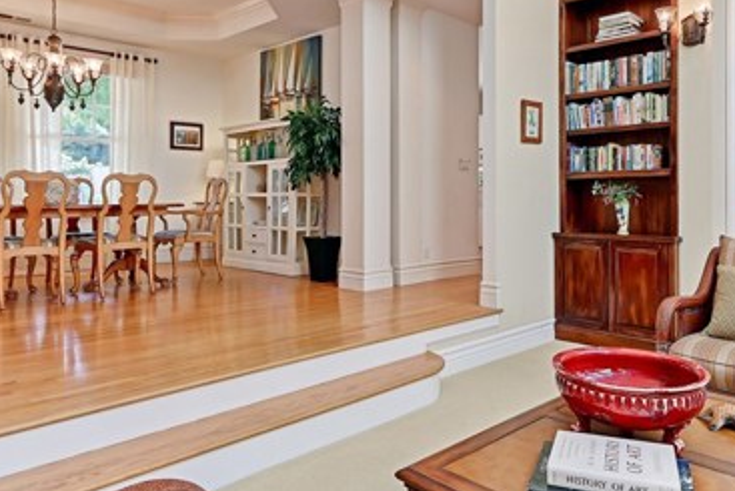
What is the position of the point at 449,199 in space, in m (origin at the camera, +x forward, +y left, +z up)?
(6.00, -0.88, 0.49)

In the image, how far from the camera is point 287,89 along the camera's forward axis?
23.0 ft

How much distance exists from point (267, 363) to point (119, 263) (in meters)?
3.17

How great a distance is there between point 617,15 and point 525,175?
1.42m

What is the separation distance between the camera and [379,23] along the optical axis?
5091mm

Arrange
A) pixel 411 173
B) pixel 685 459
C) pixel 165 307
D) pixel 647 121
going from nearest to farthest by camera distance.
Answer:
1. pixel 685 459
2. pixel 647 121
3. pixel 165 307
4. pixel 411 173

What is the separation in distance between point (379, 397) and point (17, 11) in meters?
5.83

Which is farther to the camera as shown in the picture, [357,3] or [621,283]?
[357,3]

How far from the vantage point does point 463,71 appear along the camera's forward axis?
5.97 m

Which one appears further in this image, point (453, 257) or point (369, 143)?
point (453, 257)

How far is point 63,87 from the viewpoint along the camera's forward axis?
5905 millimetres

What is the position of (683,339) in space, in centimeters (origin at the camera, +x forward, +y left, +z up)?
(258, -148, -44)

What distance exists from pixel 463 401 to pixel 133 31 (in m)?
6.03

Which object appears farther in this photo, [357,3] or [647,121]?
[357,3]

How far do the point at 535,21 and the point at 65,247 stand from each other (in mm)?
4124

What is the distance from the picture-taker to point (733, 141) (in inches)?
142

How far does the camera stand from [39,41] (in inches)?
270

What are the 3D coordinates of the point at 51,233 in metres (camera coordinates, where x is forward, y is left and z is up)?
(6.00, 2.98, 0.15)

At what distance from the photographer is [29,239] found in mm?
4763

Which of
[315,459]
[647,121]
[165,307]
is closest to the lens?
[315,459]

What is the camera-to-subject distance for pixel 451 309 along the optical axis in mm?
4225

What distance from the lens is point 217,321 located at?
408 centimetres

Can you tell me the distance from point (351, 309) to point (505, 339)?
1.15 metres
